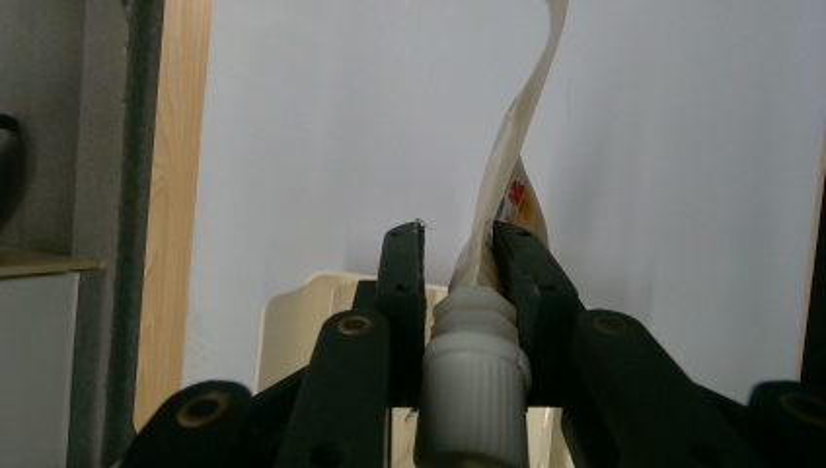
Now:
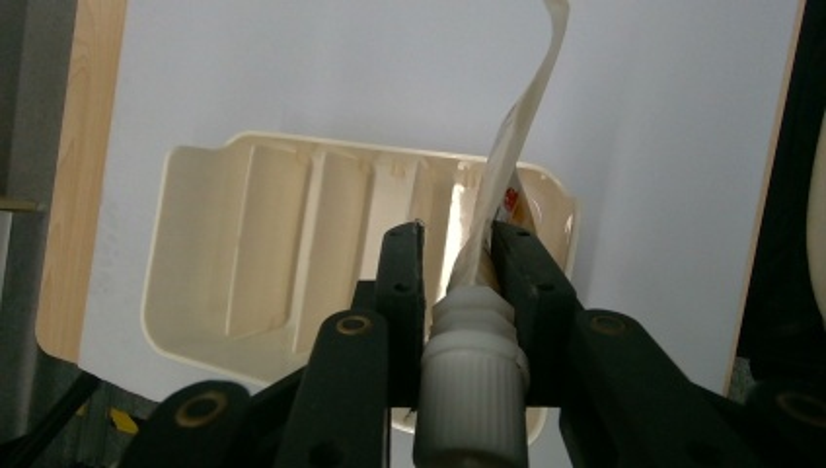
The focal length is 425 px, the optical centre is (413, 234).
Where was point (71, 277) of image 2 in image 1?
[162, 375]
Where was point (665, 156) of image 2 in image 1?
[708, 276]
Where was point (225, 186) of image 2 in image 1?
[307, 317]
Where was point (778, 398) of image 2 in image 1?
on the gripper
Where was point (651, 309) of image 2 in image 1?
hidden
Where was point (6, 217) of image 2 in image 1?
[74, 279]
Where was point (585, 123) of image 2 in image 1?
[629, 245]
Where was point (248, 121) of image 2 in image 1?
[316, 242]
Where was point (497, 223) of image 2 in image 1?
on the gripper
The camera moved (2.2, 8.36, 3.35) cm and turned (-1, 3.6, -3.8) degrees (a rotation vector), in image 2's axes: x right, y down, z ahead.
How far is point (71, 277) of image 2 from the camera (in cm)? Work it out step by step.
Match in image 1: (162, 375)
Lens distortion: small
With the camera's turn undone = (162, 375) rotated by (1, -3.6, 3.8) degrees = (117, 354)
Disparity in y = 354 - 277 = 77 px
Pixels from centre = 354 - 234 = 120 px
Depth = (focal length · move down - pixels from centre · move ahead) / disparity = (425 · 8.36 - 120 · 3.35) / 77 = (3553 - 402) / 77 = 3151 / 77 = 40.9 cm
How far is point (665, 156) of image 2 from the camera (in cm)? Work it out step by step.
Match in image 1: (708, 276)
Lens distortion: small
With the camera's turn undone = (708, 276) rotated by (1, -3.6, 3.8) degrees = (667, 285)
Disparity in y = 285 - 156 = 129 px
Pixels from centre = 285 - 234 = 51 px
Depth = (focal length · move down - pixels from centre · move ahead) / disparity = (425 · 8.36 - 51 · 3.35) / 129 = (3553 - 170.85) / 129 = 3382.15 / 129 = 26.2 cm
